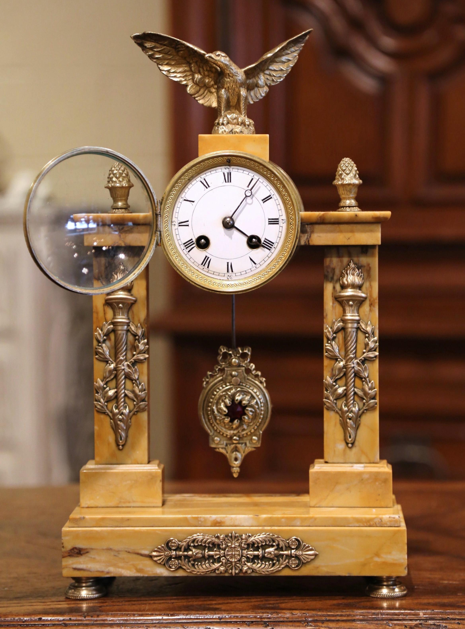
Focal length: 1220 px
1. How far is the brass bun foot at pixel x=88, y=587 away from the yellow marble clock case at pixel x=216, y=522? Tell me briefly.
approx 10.6cm
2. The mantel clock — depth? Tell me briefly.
The depth is 90.7cm.
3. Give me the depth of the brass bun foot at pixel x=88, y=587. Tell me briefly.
About 90.1cm.
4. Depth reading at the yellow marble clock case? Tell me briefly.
The depth is 90.2cm.
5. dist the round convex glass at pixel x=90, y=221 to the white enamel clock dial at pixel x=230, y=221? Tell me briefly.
Somewhere around 10.3cm.
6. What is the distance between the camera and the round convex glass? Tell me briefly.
Depth: 90.6cm.
